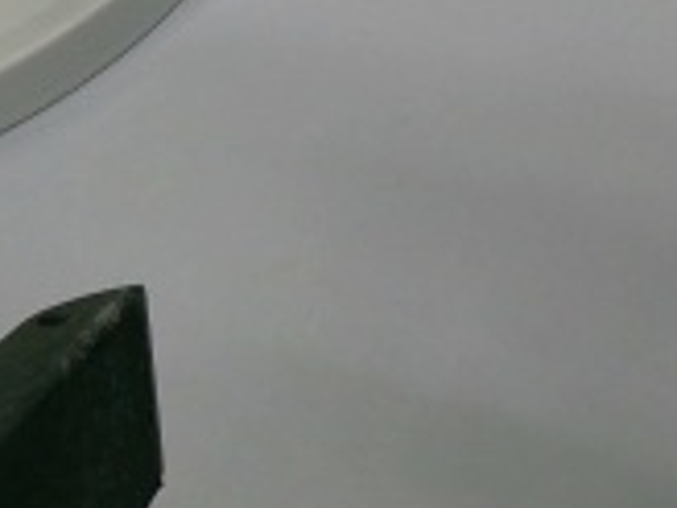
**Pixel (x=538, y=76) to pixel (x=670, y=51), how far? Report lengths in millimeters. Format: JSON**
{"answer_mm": 26}

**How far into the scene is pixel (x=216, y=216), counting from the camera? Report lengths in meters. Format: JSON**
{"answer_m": 0.160}

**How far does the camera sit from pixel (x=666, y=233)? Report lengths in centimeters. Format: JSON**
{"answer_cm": 14.5}

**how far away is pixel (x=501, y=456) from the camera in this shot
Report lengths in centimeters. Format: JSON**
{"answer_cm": 12.8}

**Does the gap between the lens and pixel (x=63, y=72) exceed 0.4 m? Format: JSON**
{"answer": false}

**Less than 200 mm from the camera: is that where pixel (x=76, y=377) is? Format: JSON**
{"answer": true}

